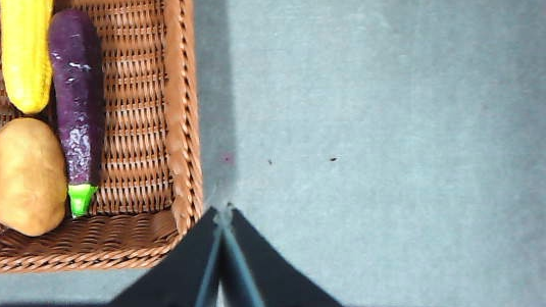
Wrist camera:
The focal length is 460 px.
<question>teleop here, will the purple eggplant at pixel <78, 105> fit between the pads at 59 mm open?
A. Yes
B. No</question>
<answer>A. Yes</answer>
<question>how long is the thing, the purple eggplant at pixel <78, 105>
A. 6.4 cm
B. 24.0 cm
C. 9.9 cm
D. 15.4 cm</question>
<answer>D. 15.4 cm</answer>
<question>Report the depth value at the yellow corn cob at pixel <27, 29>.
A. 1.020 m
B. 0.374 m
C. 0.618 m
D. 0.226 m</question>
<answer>B. 0.374 m</answer>
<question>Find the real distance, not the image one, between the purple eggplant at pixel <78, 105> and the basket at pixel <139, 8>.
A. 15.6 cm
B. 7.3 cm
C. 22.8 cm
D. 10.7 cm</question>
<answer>D. 10.7 cm</answer>
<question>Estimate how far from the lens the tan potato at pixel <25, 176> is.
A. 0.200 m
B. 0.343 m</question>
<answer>B. 0.343 m</answer>
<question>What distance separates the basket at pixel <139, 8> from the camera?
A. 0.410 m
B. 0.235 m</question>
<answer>A. 0.410 m</answer>
